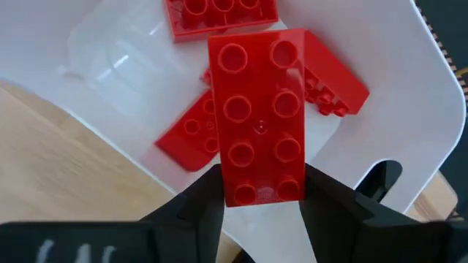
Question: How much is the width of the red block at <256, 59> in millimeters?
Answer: approximately 30 millimetres

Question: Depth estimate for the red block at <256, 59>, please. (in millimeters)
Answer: approximately 78 millimetres

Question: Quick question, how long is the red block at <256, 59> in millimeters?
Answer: approximately 61 millimetres

